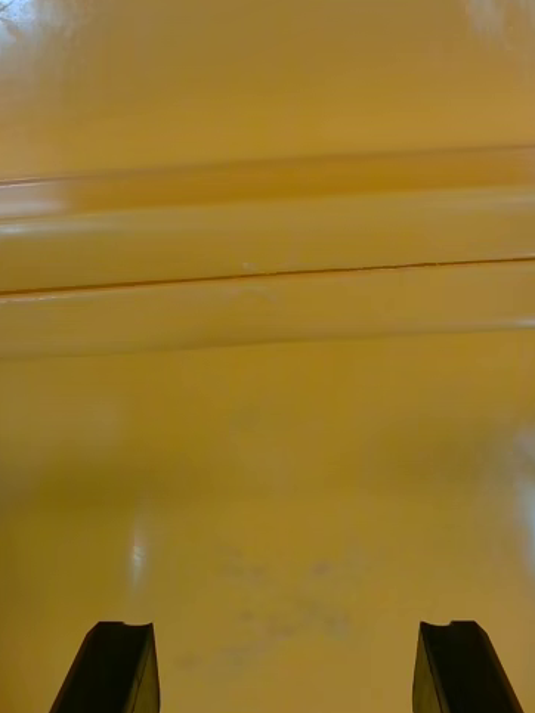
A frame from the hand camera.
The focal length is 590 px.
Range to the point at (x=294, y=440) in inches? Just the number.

8.2

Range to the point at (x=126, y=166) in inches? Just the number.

7.0

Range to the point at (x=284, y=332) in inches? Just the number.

5.0

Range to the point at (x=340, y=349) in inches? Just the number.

7.7

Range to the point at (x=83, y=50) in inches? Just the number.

6.6

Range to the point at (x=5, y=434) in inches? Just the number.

8.3

